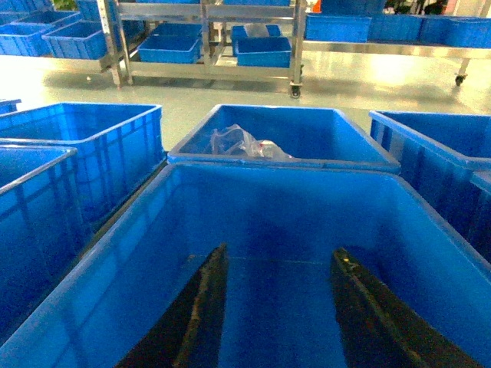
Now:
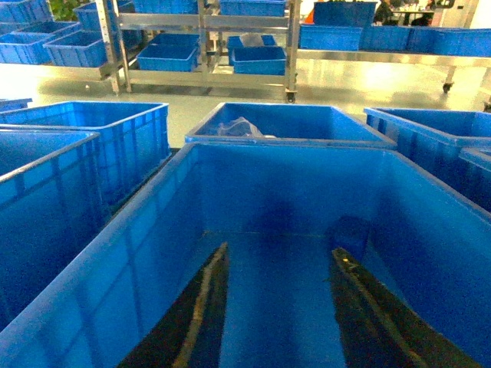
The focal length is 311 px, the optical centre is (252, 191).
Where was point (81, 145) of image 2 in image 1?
[53, 166]
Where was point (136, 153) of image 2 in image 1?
[123, 163]
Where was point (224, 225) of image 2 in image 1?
[211, 249]
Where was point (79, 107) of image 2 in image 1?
[69, 109]
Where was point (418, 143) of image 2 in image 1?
[426, 159]
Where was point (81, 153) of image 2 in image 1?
[54, 175]
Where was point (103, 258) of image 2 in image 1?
[26, 357]
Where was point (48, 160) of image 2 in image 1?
[11, 189]
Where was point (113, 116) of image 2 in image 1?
[104, 117]
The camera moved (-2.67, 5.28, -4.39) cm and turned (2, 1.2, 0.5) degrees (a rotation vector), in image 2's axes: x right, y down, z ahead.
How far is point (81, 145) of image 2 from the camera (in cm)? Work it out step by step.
Match in image 1: (53, 166)
Lens distortion: small
Corrected for the turn = (53, 166) rotated by (-2, -1.2, -0.5) degrees = (44, 178)
Disparity in x = 44 - 81 = -37 px
Pixels from centre = 44 - 252 = -208 px
Depth = (focal length * move right - pixels from centre * move ahead) / disparity = (311 * (-2.67) - (-208) * (-4.39)) / (-37) = (-830.37 - 913.12) / (-37) = -1743.49 / (-37) = 47.1 cm
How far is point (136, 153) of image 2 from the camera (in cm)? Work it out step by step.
Match in image 1: (123, 163)
Lens distortion: small
Corrected for the turn = (123, 163) rotated by (-2, -1.2, -0.5) degrees = (115, 175)
Disparity in y = 175 - 153 = 22 px
Pixels from centre = 175 - 191 = -16 px
Depth = (focal length * move down - pixels from centre * move ahead) / disparity = (311 * 5.28 - (-16) * (-4.39)) / 22 = (1642.08 - 70.24) / 22 = 1571.84 / 22 = 71.4 cm
